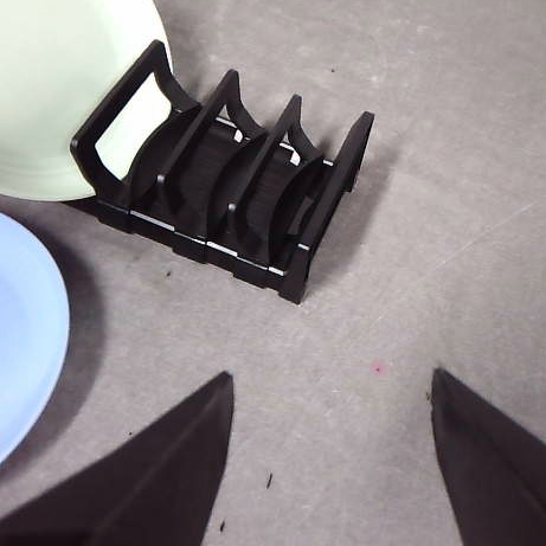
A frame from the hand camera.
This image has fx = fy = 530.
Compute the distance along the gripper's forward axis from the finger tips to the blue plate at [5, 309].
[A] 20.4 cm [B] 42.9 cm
[A]

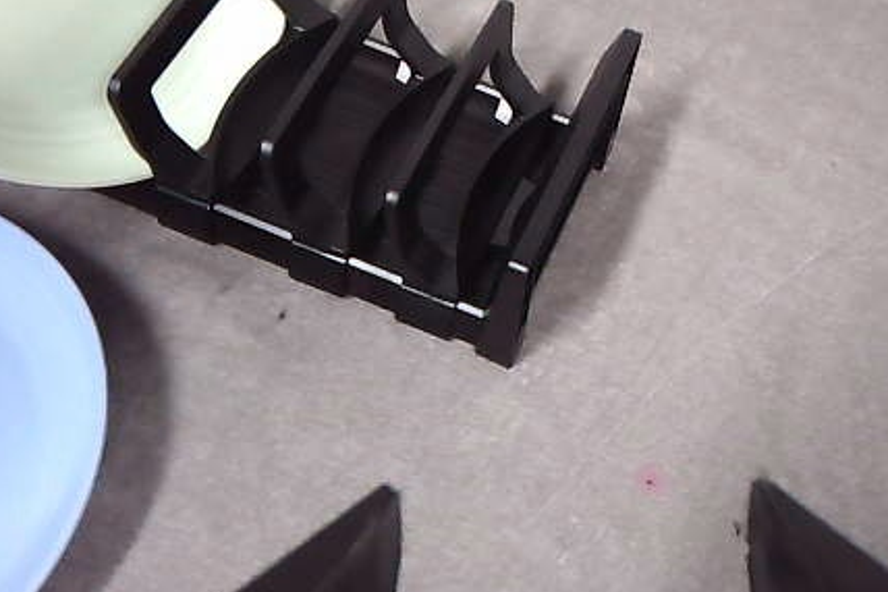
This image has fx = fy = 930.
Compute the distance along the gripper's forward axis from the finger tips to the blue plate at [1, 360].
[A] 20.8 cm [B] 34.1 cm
[A]

